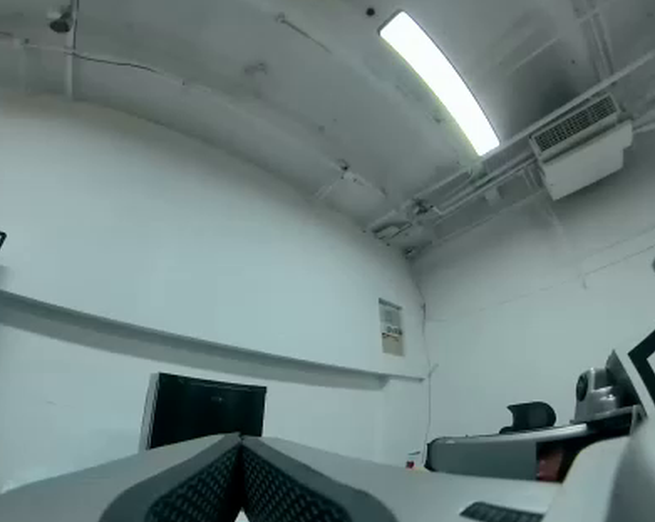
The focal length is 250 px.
Prompt: the depth at the surface at (x=394, y=260) (meters)? No need to be exact. Use a full sentence.
Response: The surface at (x=394, y=260) appears at a camera distance of 3.2 meters.

Prompt: Give me the depth of the surface at (x=205, y=313). Use meters. No need to be exact. Use a full sentence.
Response: From the viewpoint of this photo, the surface at (x=205, y=313) is 1.3 meters away.

Prompt: Say the depth of the surface at (x=69, y=343). Use meters. No need to be exact. Use a full sentence.
Response: The estimated depth of the surface at (x=69, y=343) from the camera is 0.8 meters.

Prompt: If you measured from the camera, would the surface at (x=366, y=209) or the surface at (x=419, y=270) be closer? Use a full sentence.
Response: In the comparison between the surface at (x=366, y=209) and the surface at (x=419, y=270), the closer to the camera is the surface at (x=366, y=209).

Prompt: Give me the range from the camera to the surface at (x=15, y=328). Use meters. No need to be exact. Use a full sentence.
Response: Looking through the camera, the surface at (x=15, y=328) is about 0.6 meters away.

Prompt: depth from camera for the surface at (x=57, y=129)
Use meters. No need to be exact. Use a full sentence.
Response: The camera sees the surface at (x=57, y=129) at a depth of 1.0 meters.

